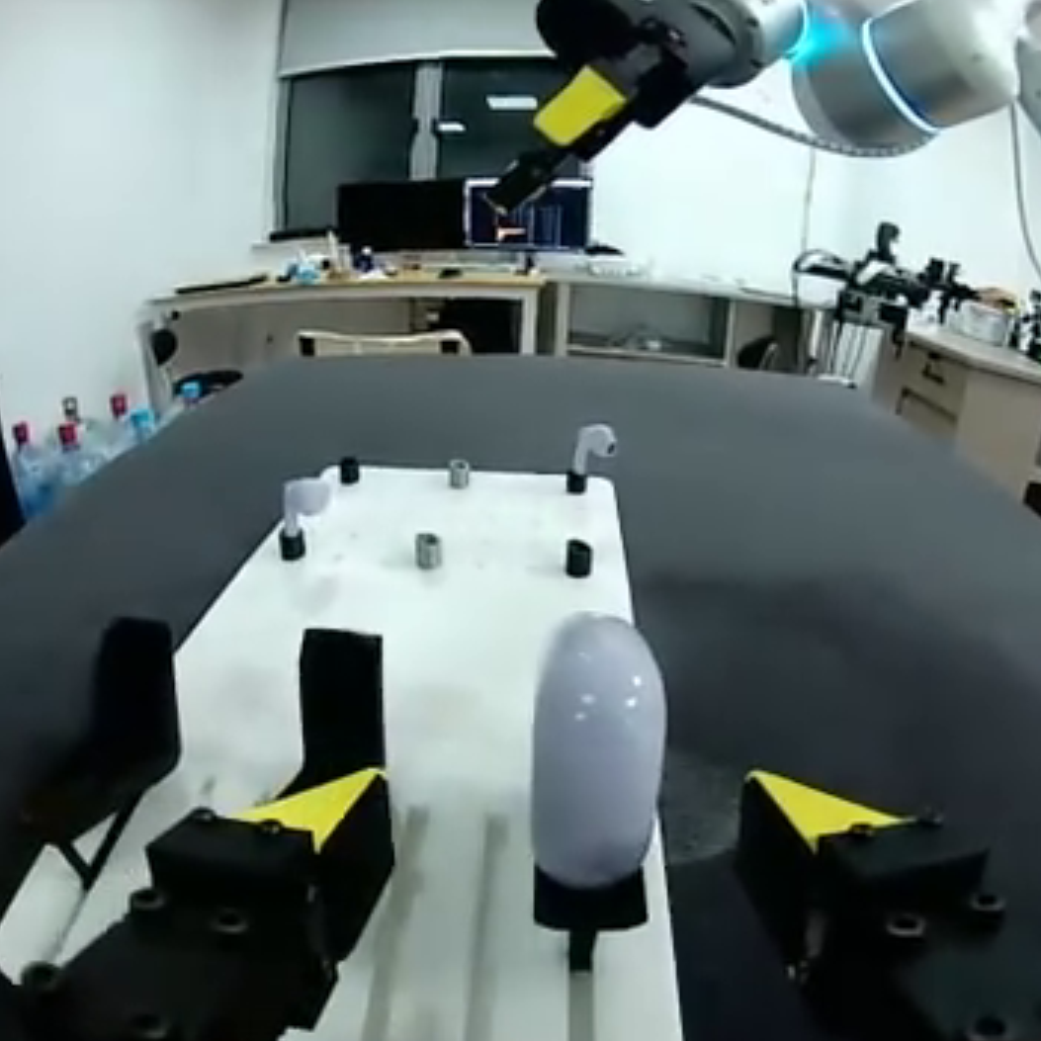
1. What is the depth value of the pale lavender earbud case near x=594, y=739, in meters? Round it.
roughly 0.10 m
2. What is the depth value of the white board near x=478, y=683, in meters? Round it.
roughly 0.19 m
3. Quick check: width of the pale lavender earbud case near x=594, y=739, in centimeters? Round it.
roughly 2 cm
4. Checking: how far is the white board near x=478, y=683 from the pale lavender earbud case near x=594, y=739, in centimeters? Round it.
roughly 10 cm
